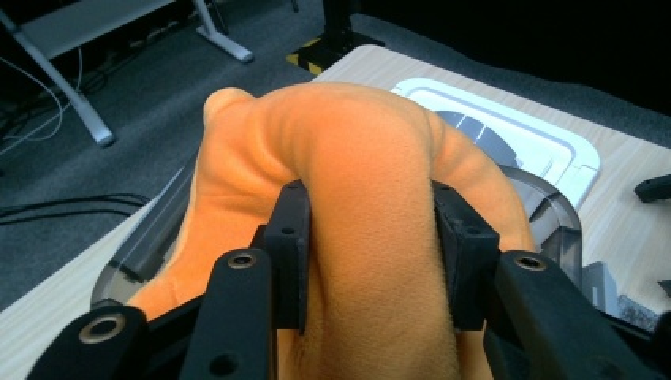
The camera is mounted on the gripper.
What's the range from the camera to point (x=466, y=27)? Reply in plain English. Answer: It's roughly 130.0 centimetres from the lens.
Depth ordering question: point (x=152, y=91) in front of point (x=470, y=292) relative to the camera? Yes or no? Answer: No
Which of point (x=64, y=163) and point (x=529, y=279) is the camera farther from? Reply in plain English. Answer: point (x=64, y=163)
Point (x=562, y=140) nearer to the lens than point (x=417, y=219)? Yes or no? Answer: No
